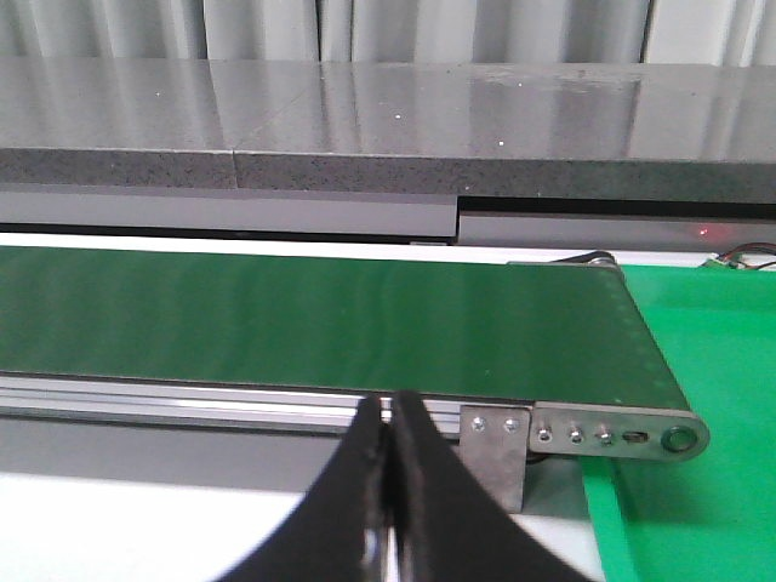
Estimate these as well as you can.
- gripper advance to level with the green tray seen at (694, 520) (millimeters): 139
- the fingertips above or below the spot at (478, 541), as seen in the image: above
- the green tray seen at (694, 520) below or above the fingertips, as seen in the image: below
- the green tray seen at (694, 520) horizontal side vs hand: right
